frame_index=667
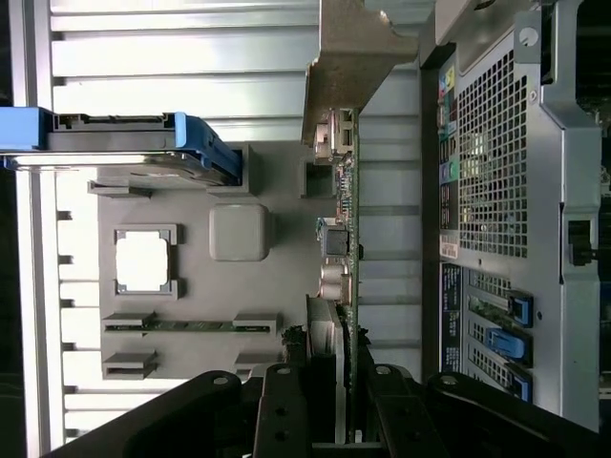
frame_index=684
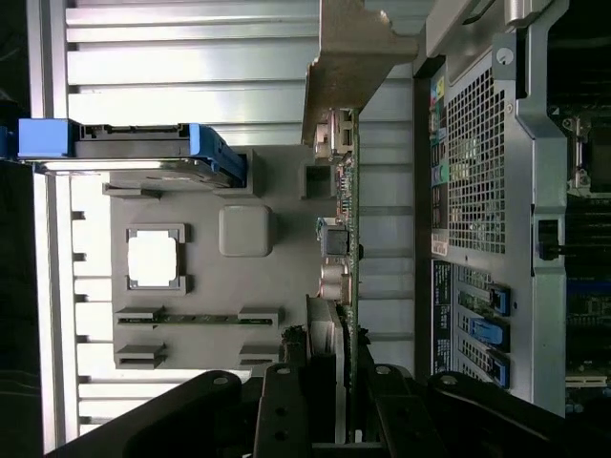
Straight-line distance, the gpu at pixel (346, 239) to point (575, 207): 296 mm.
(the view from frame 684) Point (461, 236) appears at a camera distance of 271 mm.
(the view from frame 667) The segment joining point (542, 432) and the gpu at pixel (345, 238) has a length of 78 mm.
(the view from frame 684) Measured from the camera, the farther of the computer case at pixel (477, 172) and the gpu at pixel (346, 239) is the computer case.
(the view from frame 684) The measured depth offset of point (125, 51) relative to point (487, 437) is 265 mm.
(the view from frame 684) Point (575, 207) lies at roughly 328 mm from the camera.
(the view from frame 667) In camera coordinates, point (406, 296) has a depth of 332 mm.
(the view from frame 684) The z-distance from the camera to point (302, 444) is 73 mm.
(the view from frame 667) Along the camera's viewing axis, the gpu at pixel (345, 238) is 135 mm out.
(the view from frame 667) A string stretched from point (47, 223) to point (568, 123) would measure 392 mm.
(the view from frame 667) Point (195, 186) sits 307 mm from the camera.
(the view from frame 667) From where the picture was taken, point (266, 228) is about 192 mm away.
